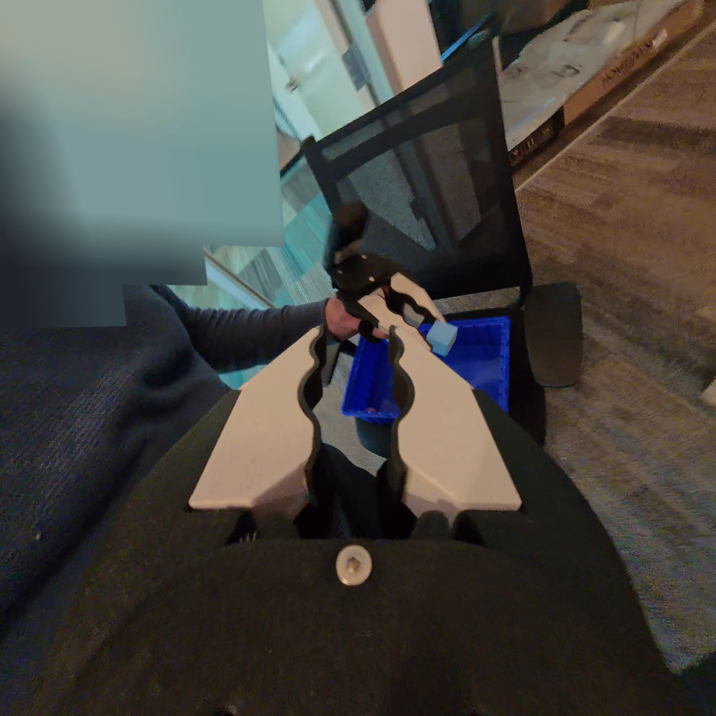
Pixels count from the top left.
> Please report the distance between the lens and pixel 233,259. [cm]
338.9 cm.
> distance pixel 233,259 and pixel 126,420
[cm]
356.3 cm.
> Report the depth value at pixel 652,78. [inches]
60.4 in.
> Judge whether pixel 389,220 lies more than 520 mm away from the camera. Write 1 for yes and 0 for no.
1
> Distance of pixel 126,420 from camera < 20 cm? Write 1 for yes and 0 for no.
0
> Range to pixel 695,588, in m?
0.764 m.
